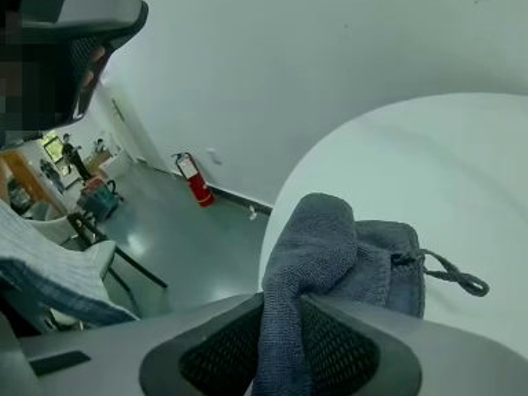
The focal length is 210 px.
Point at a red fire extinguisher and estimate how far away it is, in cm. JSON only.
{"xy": [186, 164], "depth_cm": 144.7}
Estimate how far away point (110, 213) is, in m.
2.202
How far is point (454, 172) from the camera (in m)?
0.165
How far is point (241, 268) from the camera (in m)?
1.129
